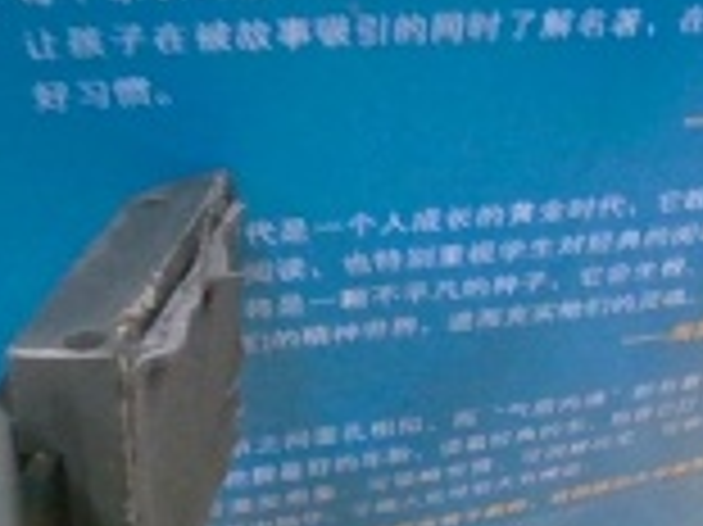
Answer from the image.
What's the depth of the back cover at (469,34) in this frame? (Unit: millimeters) about 99 millimeters
What's the distance to the point at (378,265) from the camera position? (Unit: millimeters) about 120 millimeters
Give me the range from the camera to the point at (519,2). (Unit: millimeters) about 98 millimeters
the depth at the point at (414,269)? (Unit: millimeters) about 121 millimeters
How far does the point at (691,446) lie from the point of view of this shot? (Unit: millimeters) about 161 millimeters
